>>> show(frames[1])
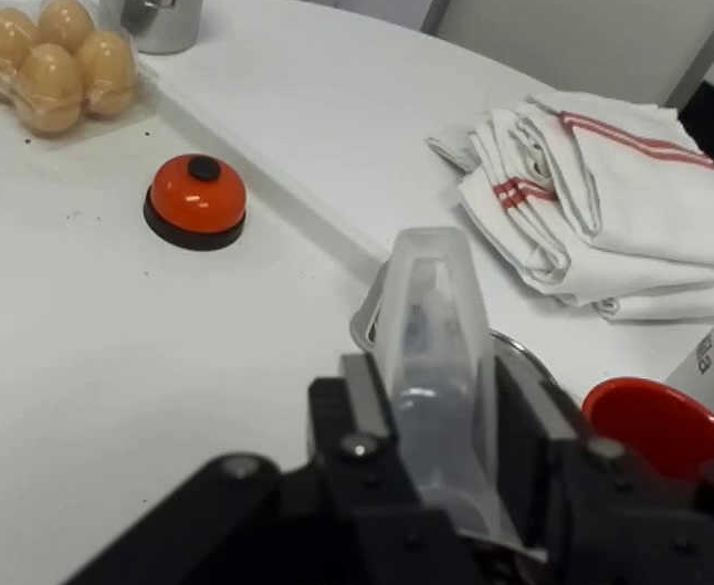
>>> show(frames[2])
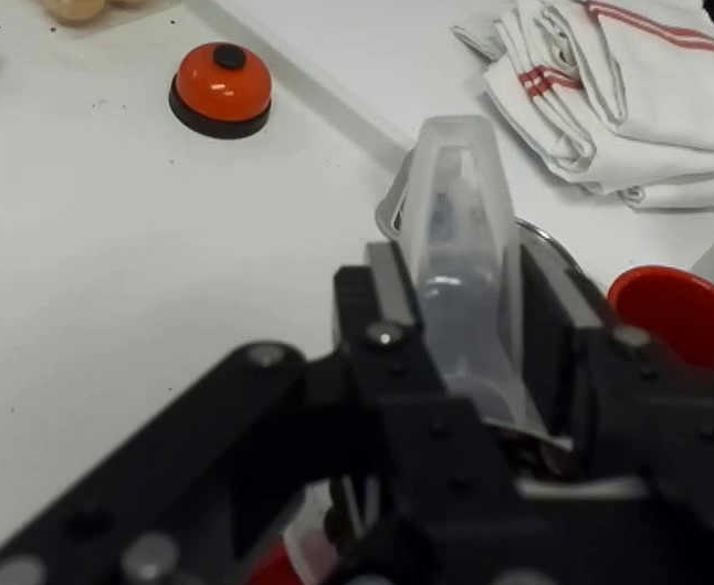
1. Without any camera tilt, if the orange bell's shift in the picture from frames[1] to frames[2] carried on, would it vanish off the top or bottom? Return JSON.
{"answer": "top"}
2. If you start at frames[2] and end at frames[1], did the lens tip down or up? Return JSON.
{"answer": "up"}
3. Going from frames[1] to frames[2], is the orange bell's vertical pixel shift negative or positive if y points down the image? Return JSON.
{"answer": "negative"}
